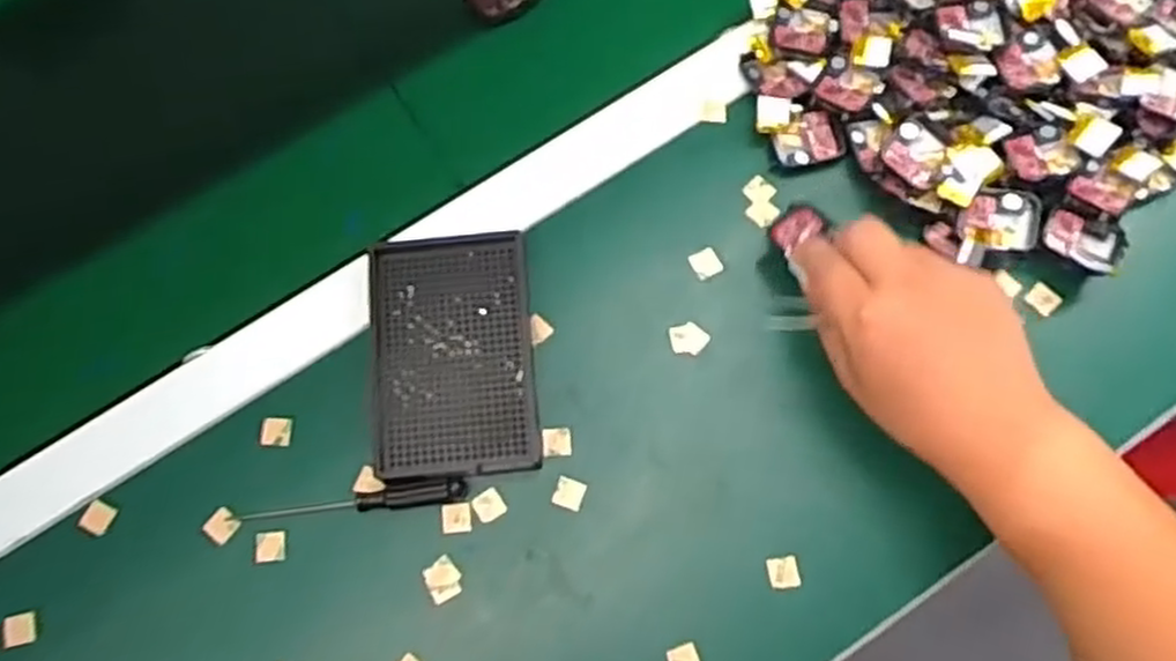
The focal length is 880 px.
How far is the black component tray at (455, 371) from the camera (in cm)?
50.7
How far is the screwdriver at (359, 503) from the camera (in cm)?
48.9
